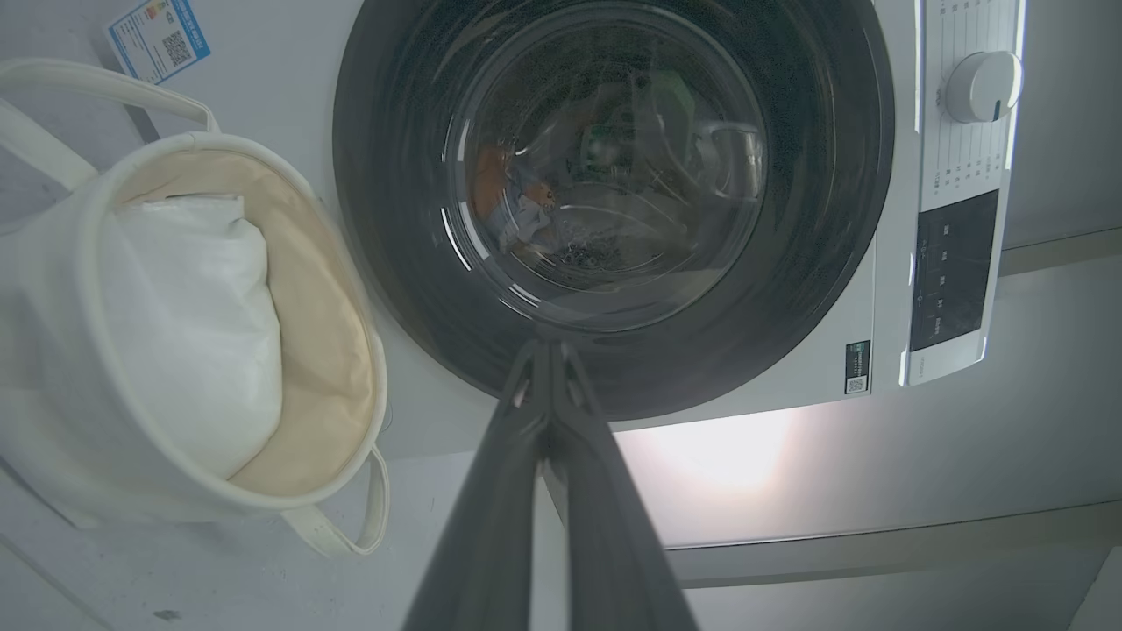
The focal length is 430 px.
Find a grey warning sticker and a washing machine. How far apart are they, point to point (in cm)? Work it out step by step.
Grey warning sticker: at (855, 349), depth ≈ 45.5 cm
Washing machine: at (679, 185), depth ≈ 43.1 cm
Gap in the image plane ≈ 25.8 cm
Depth gap = 45.5 − 43.1 = 2.4 cm
Distance = √(gap in the image plane² + depth gap²) = √(25.8² + 2.4²) = 25.9 cm
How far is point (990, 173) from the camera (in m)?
0.38
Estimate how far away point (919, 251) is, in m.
0.41
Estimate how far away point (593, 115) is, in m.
0.42
